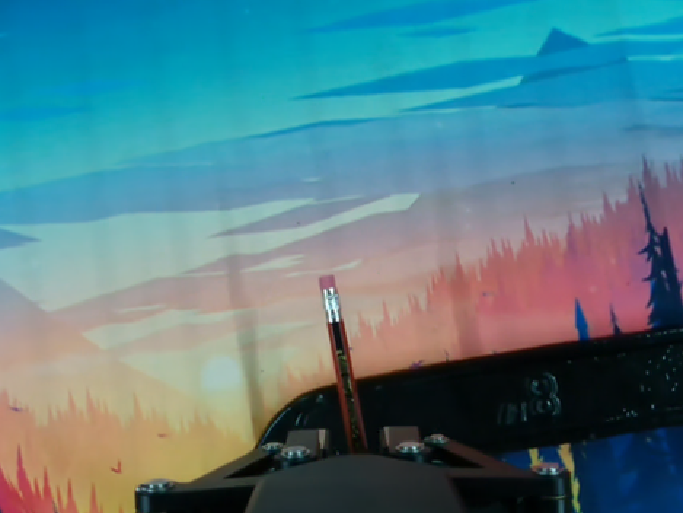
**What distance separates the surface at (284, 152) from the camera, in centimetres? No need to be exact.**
Maybe 34 centimetres.

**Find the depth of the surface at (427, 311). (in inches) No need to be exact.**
I'd estimate 13 inches.

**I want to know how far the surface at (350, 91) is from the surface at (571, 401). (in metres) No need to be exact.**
Roughly 0.19 metres.

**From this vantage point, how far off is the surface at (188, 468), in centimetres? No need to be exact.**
I'd say 34 centimetres.

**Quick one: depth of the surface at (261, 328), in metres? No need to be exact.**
It's 0.34 metres away.

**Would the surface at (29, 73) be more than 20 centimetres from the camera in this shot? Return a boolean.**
True

